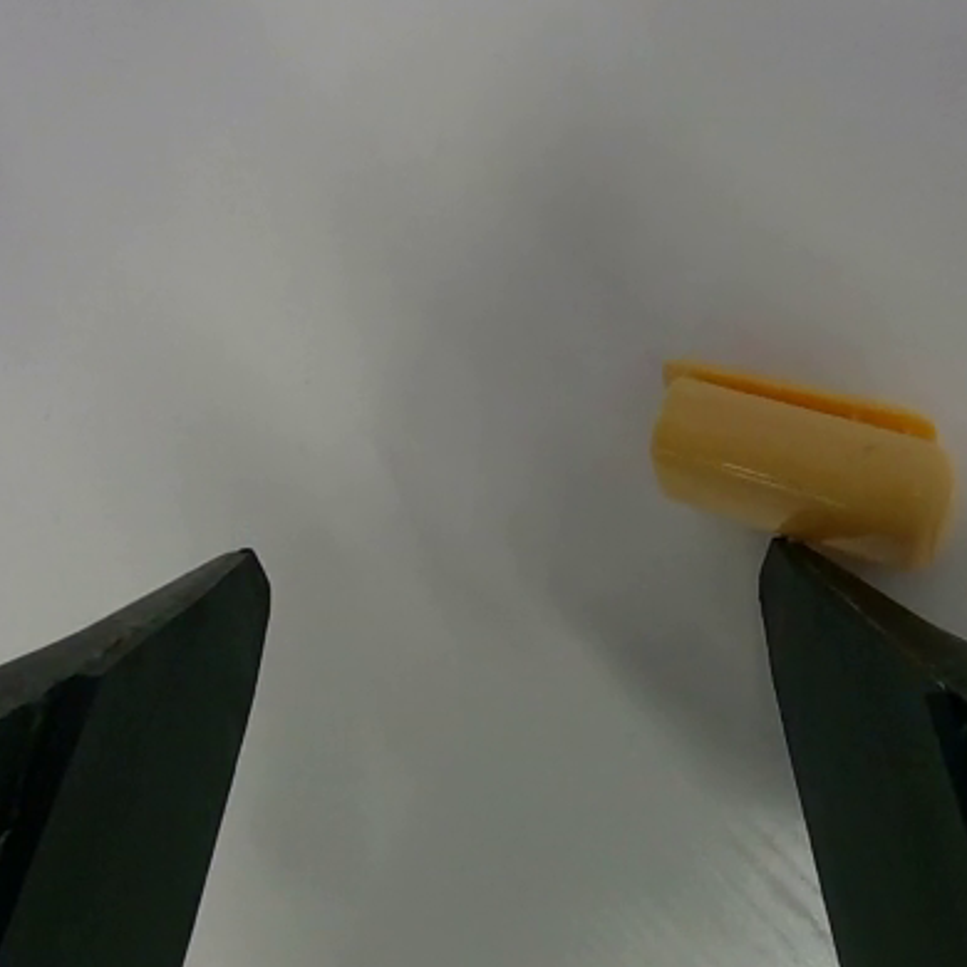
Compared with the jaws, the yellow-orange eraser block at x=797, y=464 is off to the right.
